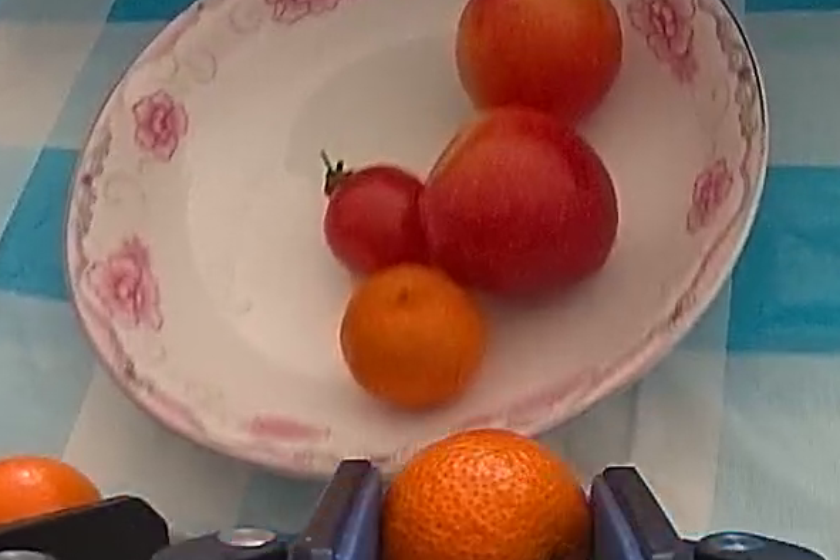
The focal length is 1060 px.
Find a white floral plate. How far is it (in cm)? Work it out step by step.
Position in the image: (205, 286)
Opposite edges: (65, 250), (765, 110)
Apparent size = sqrt((765 - 65)^2 + (250 - 110)^2) = 714 px
Real size: about 18.2 cm
Depth = focal length * real size / apparent size = 1060 * 18.2 / 714 = 27.0 cm
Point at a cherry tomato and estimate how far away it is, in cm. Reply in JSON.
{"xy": [371, 222], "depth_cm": 26.1}
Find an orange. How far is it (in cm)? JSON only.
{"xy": [482, 516], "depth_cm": 13.2}
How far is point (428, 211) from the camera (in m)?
0.25
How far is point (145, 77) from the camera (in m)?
0.30
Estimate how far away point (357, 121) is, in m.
0.31
